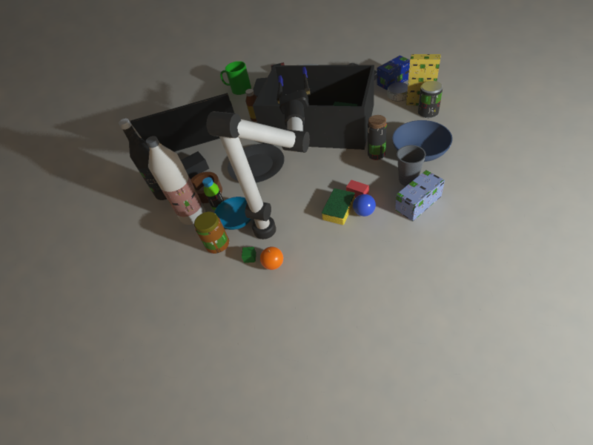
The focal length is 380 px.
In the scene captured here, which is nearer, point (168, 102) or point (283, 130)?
point (283, 130)

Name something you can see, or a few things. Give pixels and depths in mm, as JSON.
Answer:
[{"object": "can", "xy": [397, 91], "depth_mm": 1464}, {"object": "bottle", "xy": [212, 193], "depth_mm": 1191}, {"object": "sponge", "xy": [338, 206], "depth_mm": 1139}, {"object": "box", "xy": [419, 195], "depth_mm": 1075}]

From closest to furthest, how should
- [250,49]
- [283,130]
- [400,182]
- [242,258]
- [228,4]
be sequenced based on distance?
[283,130]
[242,258]
[400,182]
[250,49]
[228,4]

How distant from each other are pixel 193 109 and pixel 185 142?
0.593ft

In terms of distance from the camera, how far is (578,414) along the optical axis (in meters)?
0.755

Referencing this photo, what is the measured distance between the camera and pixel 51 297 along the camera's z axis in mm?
1127

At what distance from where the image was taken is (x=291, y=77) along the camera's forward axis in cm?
146.9

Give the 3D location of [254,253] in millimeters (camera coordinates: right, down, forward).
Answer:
(-121, 89, 1097)

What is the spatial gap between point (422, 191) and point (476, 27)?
1144mm

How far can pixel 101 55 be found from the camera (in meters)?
2.148

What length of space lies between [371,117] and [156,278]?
821 millimetres

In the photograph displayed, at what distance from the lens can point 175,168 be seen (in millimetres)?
1067

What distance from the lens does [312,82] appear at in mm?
1464

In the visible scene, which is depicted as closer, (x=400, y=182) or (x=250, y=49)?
(x=400, y=182)

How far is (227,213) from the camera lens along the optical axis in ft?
4.023

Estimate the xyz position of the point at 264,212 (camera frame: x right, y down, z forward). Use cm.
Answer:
(-9.0, -2.8, 106.4)

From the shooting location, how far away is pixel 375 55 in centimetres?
171.9

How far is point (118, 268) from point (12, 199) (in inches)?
25.55
